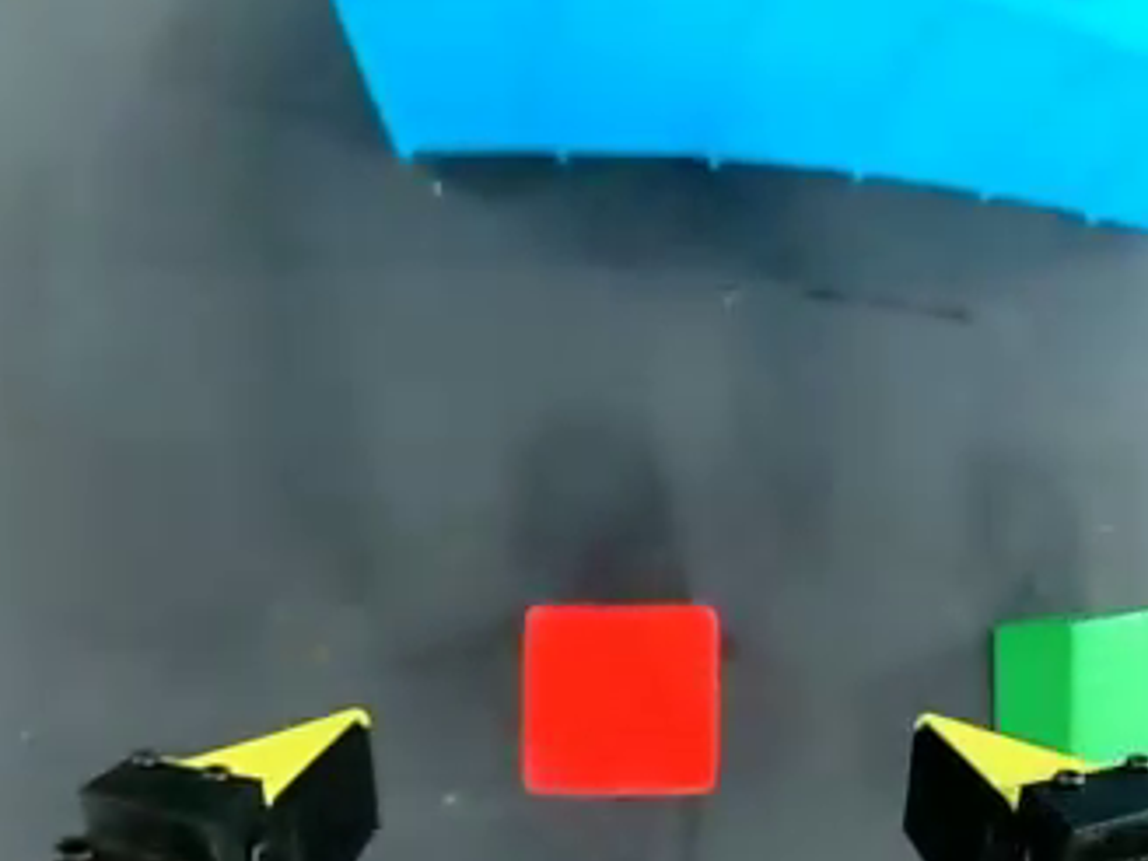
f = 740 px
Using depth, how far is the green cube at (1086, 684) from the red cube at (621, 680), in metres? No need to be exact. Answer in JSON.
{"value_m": 0.09}
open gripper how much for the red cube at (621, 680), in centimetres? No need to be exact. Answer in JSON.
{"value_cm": 3}
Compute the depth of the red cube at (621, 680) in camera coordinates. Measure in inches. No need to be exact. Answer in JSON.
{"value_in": 4}
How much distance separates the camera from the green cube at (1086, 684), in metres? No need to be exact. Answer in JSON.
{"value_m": 0.11}
